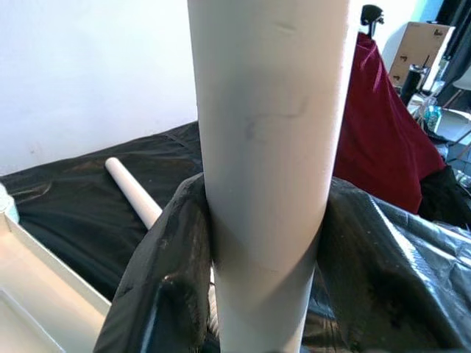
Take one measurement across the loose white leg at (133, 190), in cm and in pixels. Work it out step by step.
Physical size ≈ 3.3 cm
Endpoints: (125, 196), (141, 185)
Size in pixels = √((141 − 125)² + (196 − 185)²) = 19 px
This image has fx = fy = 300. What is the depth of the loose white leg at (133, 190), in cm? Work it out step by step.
Depth = focal length × physical size ÷ size in pixels = 300 × 3.3 ÷ 19 = 52.1 cm
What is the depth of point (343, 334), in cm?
7.0
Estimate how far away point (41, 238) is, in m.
0.44
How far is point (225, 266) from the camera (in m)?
0.08
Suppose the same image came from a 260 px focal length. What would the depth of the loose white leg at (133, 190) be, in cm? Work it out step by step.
Depth = focal length × physical size ÷ size in pixels = 260 × 3.3 ÷ 19 = 45.2 cm
